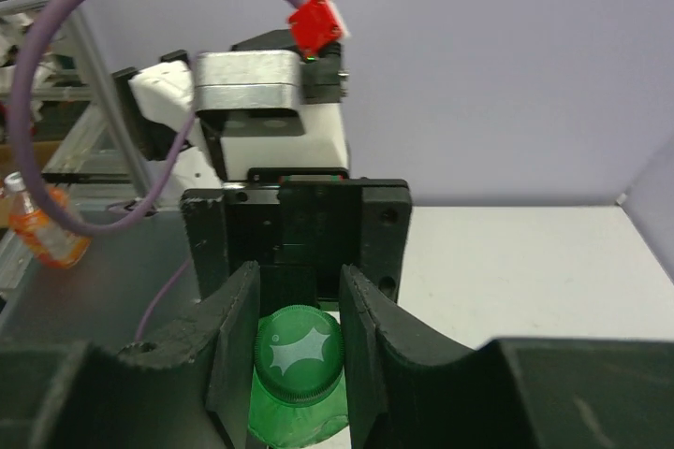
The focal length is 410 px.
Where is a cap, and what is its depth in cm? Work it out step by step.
Position in the image: (298, 354)
Opposite edges: (298, 306), (298, 405)
Apparent size = 405 - 306 = 99 px
Actual size: about 3.0 cm
Depth = focal length * actual size / apparent size = 410 * 3.0 / 99 = 12.4 cm
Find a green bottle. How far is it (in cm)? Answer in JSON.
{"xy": [298, 393], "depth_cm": 12.2}
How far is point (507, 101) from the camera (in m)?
0.715
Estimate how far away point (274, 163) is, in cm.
19.8
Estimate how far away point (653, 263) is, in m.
0.780
